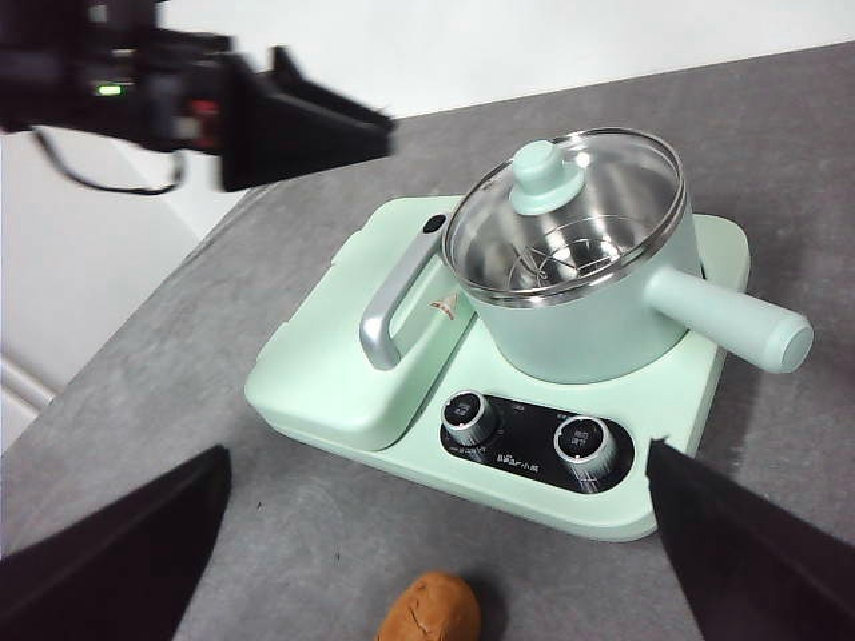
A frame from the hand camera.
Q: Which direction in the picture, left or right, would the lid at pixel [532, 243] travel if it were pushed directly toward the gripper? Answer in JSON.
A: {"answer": "left"}
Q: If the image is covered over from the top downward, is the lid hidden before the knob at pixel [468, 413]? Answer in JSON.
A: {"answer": "yes"}
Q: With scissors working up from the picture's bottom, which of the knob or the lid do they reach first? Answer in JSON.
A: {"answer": "the knob"}
